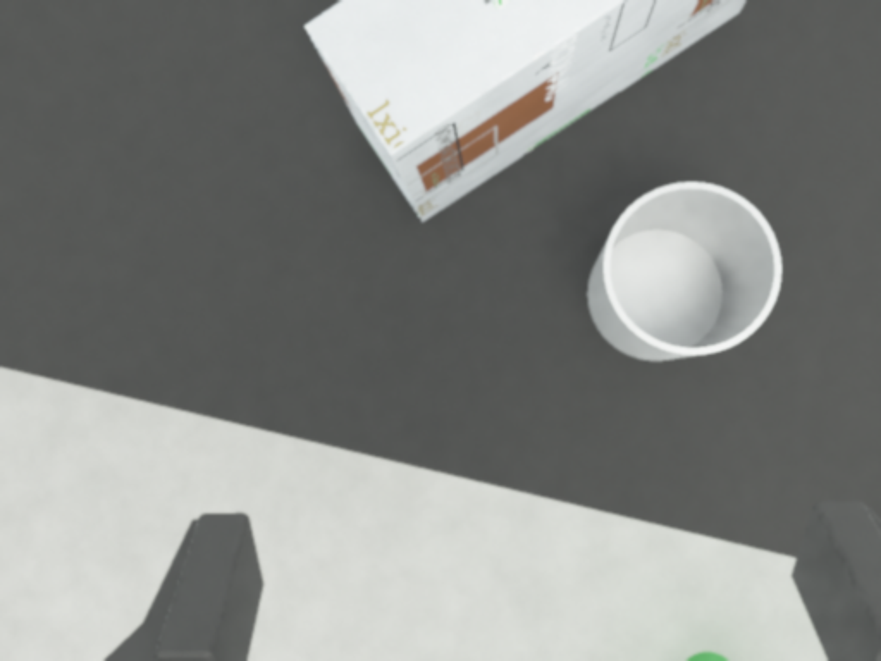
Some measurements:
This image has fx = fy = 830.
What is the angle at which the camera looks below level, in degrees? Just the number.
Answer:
83
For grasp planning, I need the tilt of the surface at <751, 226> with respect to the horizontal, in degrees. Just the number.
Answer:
88
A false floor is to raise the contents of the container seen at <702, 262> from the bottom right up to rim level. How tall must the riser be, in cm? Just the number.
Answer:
6.6
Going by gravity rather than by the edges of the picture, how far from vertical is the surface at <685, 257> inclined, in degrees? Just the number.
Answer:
90
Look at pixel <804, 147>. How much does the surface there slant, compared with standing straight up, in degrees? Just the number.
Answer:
90
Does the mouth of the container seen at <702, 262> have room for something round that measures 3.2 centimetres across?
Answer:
yes
